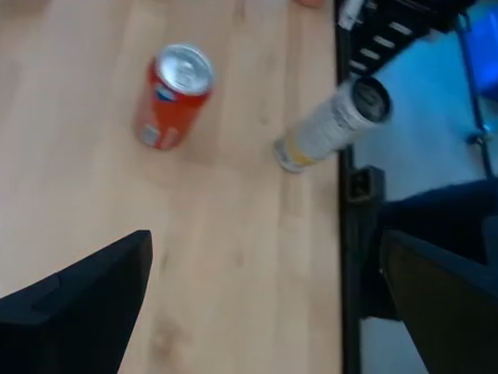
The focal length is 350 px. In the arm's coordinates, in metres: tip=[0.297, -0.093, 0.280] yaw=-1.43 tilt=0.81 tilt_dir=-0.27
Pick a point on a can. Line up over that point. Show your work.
Can: at (178, 88)
Where the gripper would land: (132, 297)
Gap right in the picture: about 0.005 m
Gap up in the picture: about 0.172 m
Picture right, in the arm's axes = (cos(yaw), sin(yaw)) = (cos(-1.43), sin(-1.43)) = (0.140, -0.990)
Picture up, in the arm's axes = (-sin(yaw), cos(yaw)) = (0.990, 0.140)
Move = gap right * picture right + gap up * picture up = 0.005 * (0.140, -0.990) + 0.172 * (0.990, 0.140) = (0.171, 0.019) m
Target = tip + move = (0.297, -0.093) + (0.171, 0.019) = (0.468, -0.074) m
Distance to move = sqrt(0.171^2 + 0.019^2) = 0.172 m
Lined up to begin with (within 0.02 m)? 0.172 >= 0.02, so no
